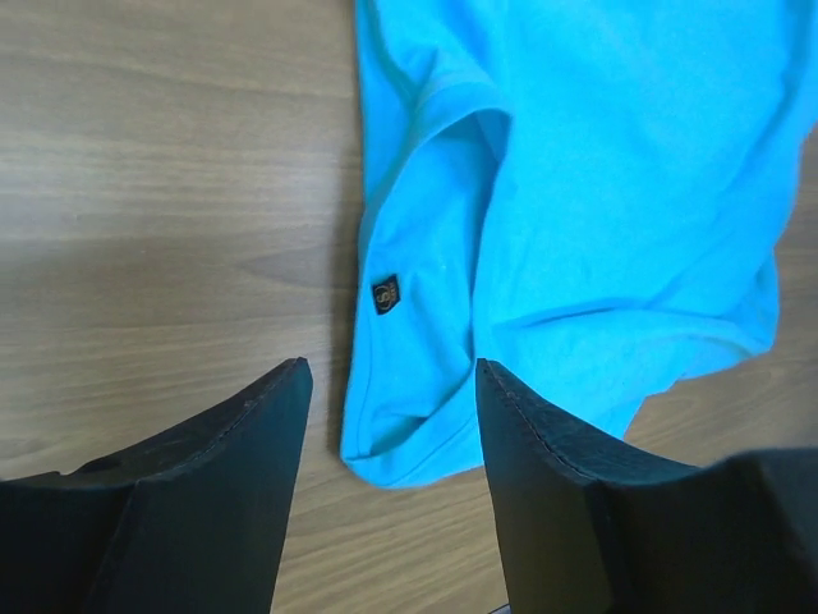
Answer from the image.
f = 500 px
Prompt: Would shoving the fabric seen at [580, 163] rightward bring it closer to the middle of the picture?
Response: No

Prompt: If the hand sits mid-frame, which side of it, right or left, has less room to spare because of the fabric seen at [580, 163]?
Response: Right

